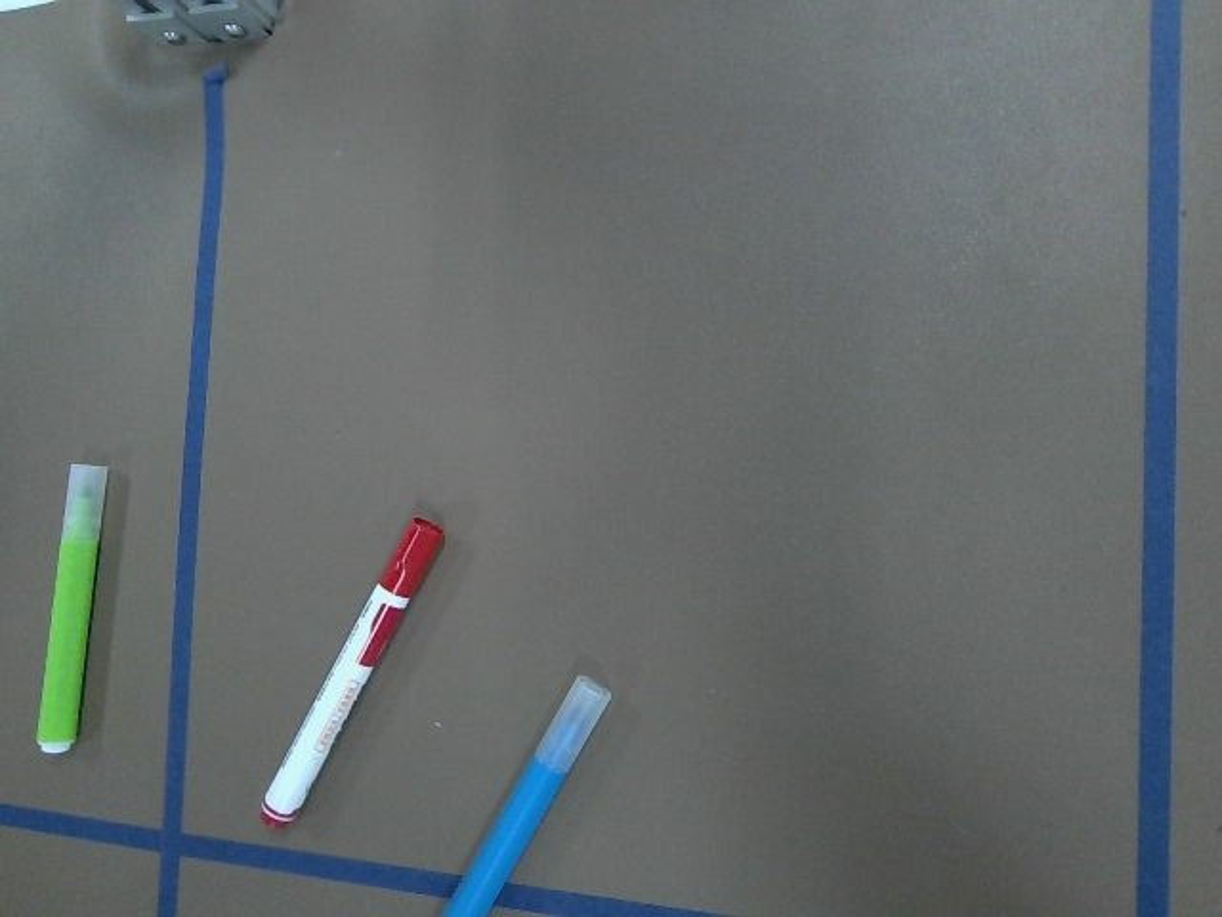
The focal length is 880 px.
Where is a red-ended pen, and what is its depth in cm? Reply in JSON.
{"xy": [409, 564], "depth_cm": 36.5}
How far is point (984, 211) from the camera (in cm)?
33.1
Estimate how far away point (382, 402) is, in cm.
38.6
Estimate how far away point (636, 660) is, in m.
0.350
